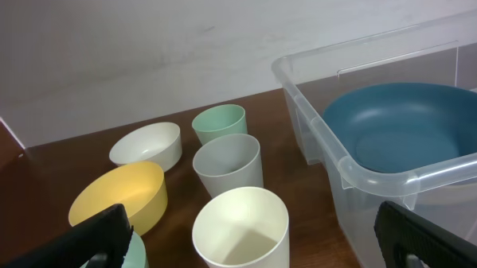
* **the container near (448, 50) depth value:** 39.1 centimetres
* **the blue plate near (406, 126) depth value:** 35.9 centimetres
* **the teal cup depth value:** 39.9 centimetres
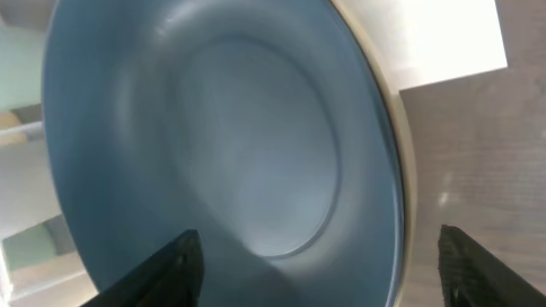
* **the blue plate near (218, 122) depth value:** 20.4 centimetres
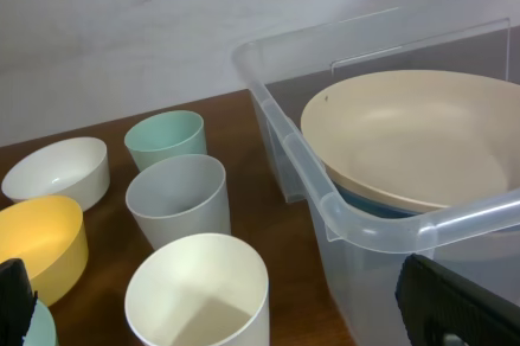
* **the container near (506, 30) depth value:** 39.1 centimetres
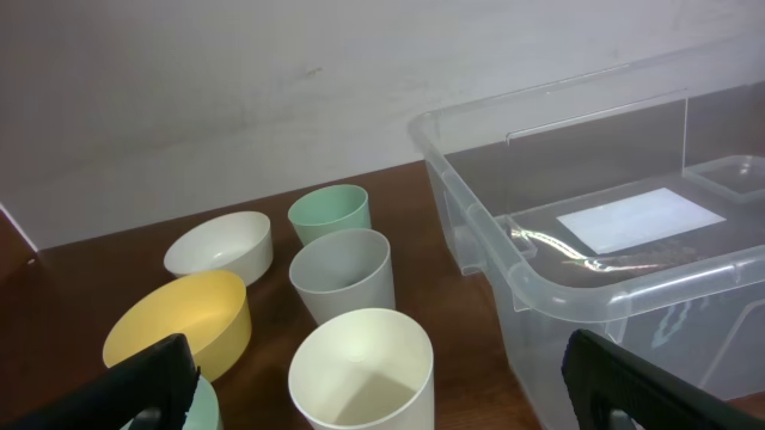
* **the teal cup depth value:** 39.9 centimetres
